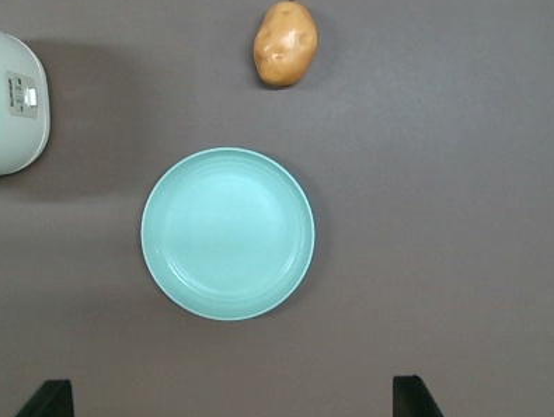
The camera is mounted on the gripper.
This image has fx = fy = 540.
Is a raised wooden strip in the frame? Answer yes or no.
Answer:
no
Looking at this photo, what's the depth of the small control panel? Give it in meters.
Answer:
0.546m
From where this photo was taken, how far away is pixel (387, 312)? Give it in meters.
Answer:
0.649m
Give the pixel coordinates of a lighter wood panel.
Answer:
I can't tell, because I don't see any lighter wood panel.
